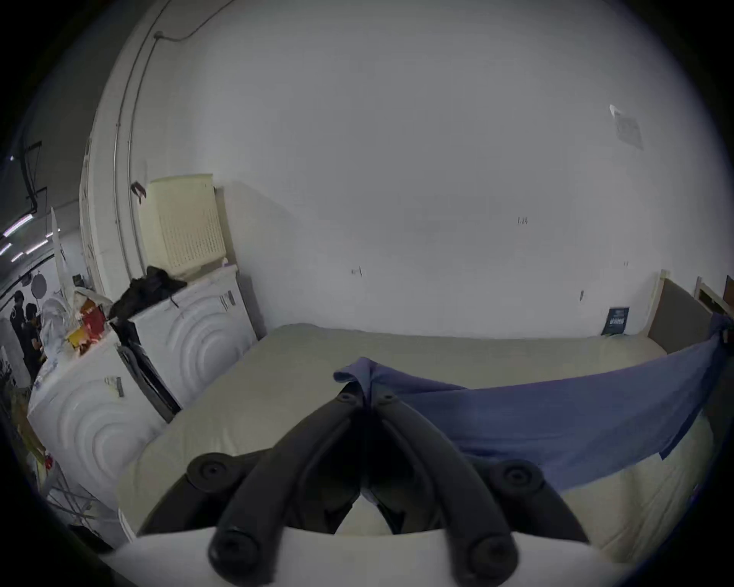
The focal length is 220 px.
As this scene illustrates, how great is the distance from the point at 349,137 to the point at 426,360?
0.857 meters

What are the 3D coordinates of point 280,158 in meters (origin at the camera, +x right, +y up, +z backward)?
(-0.375, 0.584, -0.764)

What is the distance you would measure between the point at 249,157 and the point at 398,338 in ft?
3.554

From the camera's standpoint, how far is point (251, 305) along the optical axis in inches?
45.33

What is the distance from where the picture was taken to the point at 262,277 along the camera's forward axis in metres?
1.041

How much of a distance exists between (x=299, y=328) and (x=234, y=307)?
337mm

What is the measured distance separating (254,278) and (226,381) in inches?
23.06

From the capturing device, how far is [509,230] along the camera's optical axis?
636mm

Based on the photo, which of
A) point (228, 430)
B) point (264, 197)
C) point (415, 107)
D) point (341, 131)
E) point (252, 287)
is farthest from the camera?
point (252, 287)

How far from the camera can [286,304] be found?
41.77 inches

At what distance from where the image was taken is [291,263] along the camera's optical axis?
0.954m

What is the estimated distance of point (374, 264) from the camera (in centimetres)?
84.0

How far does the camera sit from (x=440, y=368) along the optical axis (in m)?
0.666

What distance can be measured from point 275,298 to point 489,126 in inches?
47.72

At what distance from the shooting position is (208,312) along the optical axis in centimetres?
77.1

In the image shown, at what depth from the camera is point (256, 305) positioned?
1.140 m

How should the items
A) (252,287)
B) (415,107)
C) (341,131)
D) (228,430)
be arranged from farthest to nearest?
(252,287)
(341,131)
(415,107)
(228,430)

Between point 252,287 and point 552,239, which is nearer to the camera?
point 552,239

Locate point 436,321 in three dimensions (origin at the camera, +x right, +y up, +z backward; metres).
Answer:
(0.284, -0.109, -0.854)

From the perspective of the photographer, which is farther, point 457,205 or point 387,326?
point 387,326

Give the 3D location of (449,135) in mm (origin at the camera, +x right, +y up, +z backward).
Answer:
(278, 539, -570)

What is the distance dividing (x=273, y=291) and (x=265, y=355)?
37.0 cm

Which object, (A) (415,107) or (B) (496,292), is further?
(B) (496,292)
